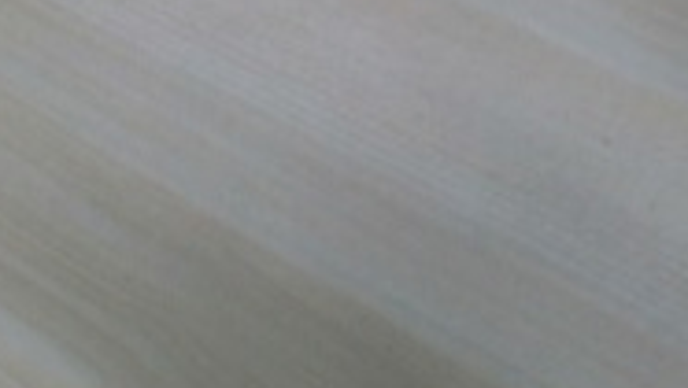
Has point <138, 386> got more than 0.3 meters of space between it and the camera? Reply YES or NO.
NO.

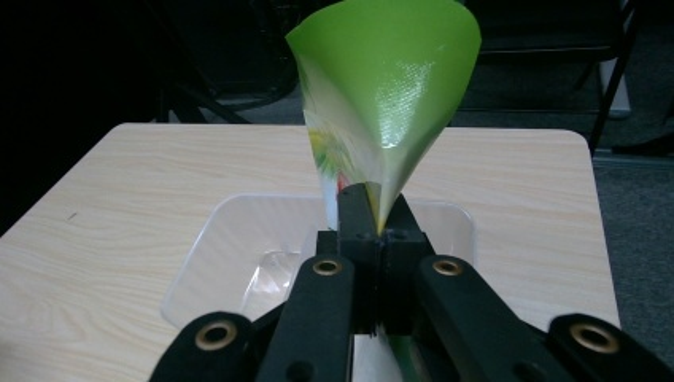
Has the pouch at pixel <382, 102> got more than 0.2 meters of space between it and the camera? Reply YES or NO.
NO.

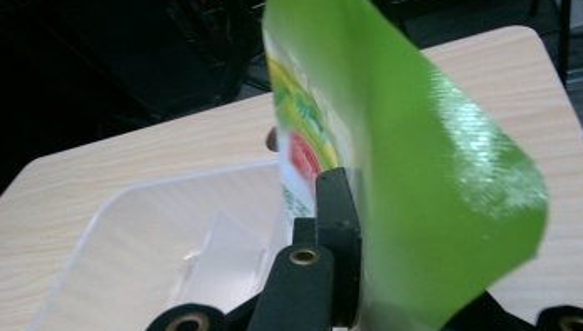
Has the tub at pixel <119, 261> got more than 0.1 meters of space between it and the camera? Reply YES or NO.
YES.

